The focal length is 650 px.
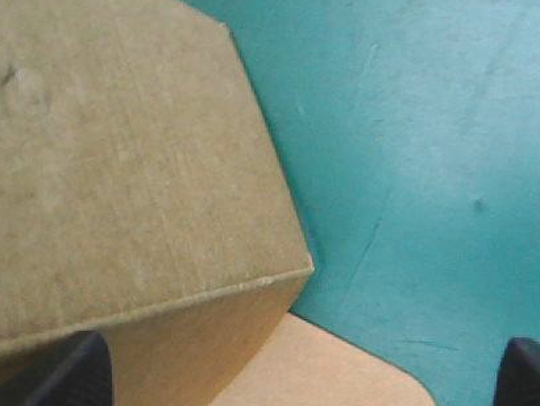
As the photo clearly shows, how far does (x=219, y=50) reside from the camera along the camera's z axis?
0.24 metres

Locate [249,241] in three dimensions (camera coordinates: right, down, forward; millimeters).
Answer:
(-6, 12, 196)

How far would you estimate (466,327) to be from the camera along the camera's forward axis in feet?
0.76

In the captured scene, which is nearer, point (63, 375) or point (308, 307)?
point (63, 375)

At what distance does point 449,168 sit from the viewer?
23.2 centimetres

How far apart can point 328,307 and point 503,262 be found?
67 millimetres

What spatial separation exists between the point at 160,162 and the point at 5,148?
0.159 ft

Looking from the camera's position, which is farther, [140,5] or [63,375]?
[140,5]

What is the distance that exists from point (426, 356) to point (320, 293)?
46 millimetres

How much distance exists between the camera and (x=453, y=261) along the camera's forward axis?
0.23 m

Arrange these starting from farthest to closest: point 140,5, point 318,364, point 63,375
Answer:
point 318,364
point 140,5
point 63,375

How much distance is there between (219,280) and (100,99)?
54mm

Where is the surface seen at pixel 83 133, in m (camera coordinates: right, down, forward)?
(-0.042, -0.016, 0.149)

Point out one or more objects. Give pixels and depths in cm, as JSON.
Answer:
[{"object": "box", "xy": [49, 148], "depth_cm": 13.7}]

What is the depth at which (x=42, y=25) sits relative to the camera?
0.15 meters

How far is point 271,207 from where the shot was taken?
0.736ft

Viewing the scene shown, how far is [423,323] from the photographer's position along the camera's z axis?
0.779ft

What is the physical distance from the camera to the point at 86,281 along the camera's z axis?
0.425ft
